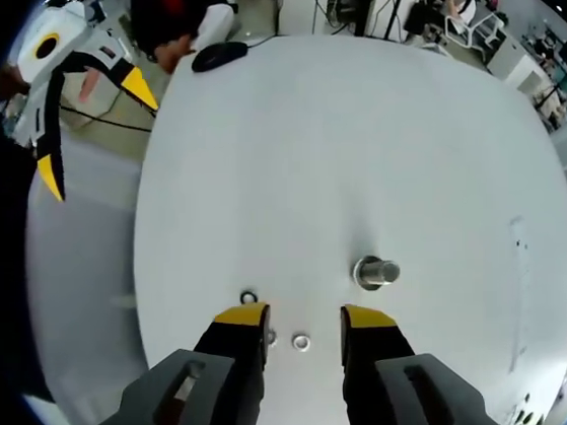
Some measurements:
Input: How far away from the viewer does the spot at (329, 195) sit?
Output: 23.4 cm or so.
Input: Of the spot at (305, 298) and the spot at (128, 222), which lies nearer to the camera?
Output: The spot at (305, 298).
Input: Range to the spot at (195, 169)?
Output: Close to 25.5 cm.
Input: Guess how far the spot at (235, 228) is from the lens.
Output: I'd estimate 22.9 cm.
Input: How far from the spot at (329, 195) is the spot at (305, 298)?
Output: I'd say 11.4 cm.
